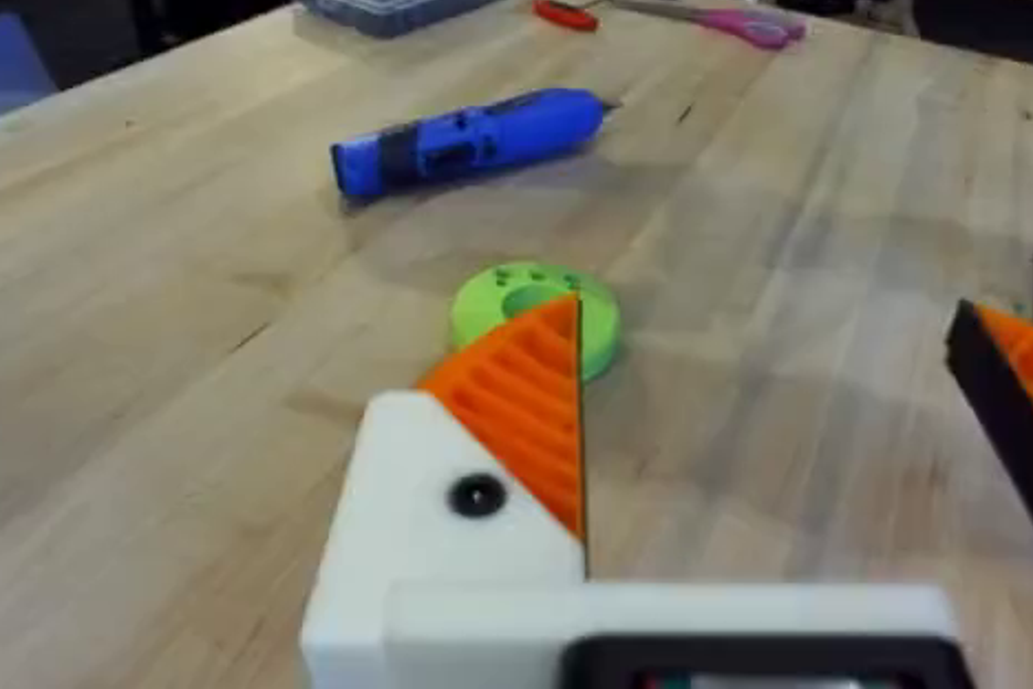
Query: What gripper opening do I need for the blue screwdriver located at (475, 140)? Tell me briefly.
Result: Edge to edge, the blue screwdriver located at (475, 140) spans 43 millimeters.
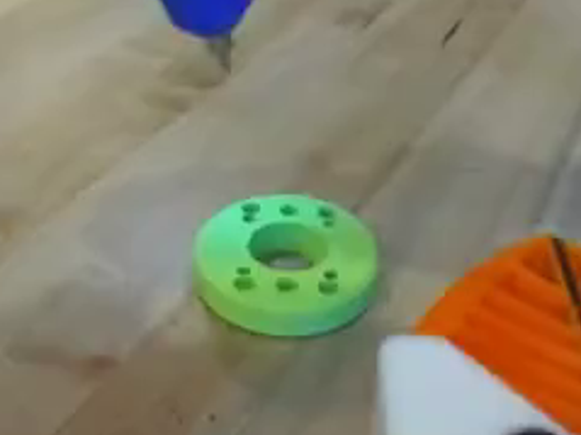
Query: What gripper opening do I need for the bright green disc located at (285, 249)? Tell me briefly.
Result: Edge to edge, the bright green disc located at (285, 249) spans 84 millimeters.
